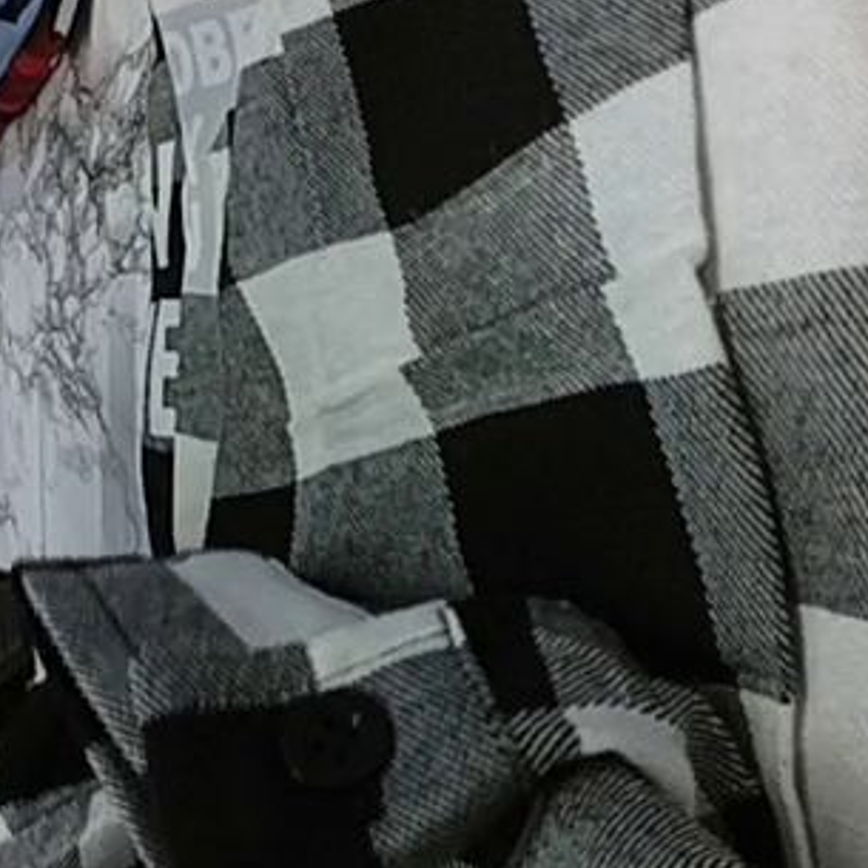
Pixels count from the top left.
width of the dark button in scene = 1.2 centimetres
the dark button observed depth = 10.2 centimetres
